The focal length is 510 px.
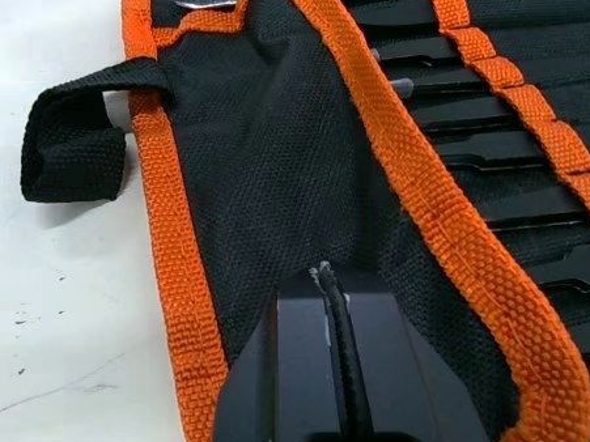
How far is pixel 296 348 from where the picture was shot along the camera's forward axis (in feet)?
0.219

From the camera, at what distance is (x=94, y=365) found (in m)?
0.096

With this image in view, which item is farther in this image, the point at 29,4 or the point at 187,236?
the point at 29,4

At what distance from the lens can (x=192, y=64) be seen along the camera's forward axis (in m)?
0.144

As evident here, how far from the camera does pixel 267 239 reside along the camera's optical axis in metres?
0.110

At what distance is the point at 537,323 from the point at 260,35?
0.106 meters

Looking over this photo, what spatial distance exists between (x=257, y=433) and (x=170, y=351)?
0.142 feet

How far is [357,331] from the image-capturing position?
0.070 meters

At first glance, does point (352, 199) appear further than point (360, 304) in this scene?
Yes

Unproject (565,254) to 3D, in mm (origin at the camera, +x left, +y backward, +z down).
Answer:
(-57, -108, 7)

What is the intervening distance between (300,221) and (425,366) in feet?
0.169

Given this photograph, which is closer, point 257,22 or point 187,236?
point 187,236

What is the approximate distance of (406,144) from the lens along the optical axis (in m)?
0.115

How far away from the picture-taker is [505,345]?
89 mm

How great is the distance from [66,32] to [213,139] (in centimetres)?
7.3

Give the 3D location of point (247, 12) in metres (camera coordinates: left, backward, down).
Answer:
(0.014, -0.153, -0.062)

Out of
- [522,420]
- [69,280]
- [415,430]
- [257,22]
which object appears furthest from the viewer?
[257,22]

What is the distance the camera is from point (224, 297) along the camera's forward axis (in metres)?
0.103

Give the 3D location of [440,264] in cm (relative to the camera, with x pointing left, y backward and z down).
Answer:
(-2.8, -10.1, 0.9)

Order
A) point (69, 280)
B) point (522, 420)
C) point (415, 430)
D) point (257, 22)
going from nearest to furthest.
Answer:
point (415, 430) → point (522, 420) → point (69, 280) → point (257, 22)

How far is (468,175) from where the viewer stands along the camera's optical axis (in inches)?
4.83

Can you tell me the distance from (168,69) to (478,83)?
0.283ft

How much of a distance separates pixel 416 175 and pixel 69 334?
7.9cm
